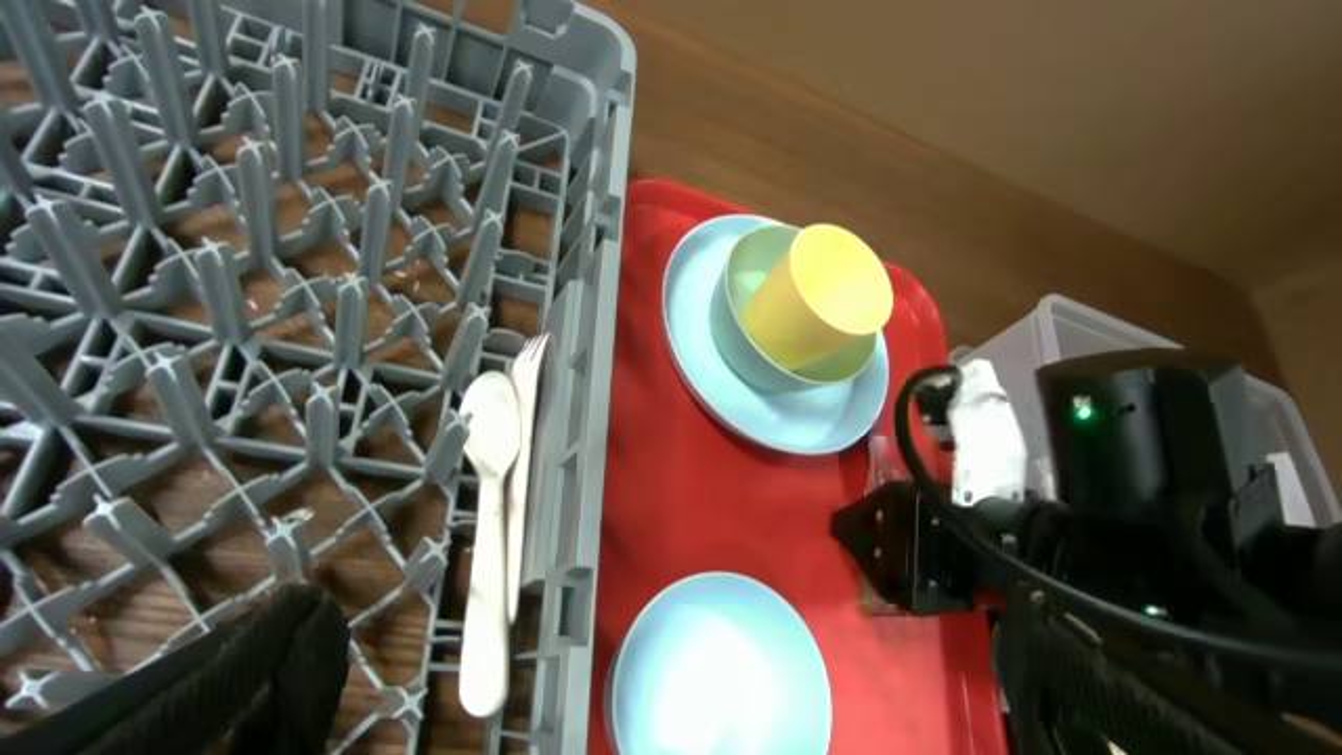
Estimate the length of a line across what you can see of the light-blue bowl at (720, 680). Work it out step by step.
True span ≈ 11.0 cm
Opposite edges: (615, 663), (823, 663)
Apparent span = 823 - 615 = 208 px
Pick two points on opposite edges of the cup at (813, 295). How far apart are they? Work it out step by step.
True span ≈ 9.2 cm
Opposite edges: (743, 306), (890, 285)
Apparent span = sqrt((890 - 743)^2 + (306 - 285)^2) = 148 px
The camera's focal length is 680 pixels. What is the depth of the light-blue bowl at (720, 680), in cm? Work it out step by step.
Distance = focal length * true span / apparent span = 680 * 11.0 / 208 = 36.0 cm
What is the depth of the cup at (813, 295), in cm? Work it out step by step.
Distance = focal length * true span / apparent span = 680 * 9.2 / 148 = 42.3 cm
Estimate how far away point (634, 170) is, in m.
0.50
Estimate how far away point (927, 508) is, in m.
0.34
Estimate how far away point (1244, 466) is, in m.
0.25
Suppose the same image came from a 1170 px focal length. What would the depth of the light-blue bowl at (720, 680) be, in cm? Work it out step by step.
Distance = focal length * true span / apparent span = 1170 * 11.0 / 208 = 61.9 cm
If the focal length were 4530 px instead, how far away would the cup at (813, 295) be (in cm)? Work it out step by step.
Distance = focal length * true span / apparent span = 4530 * 9.2 / 148 = 281.6 cm
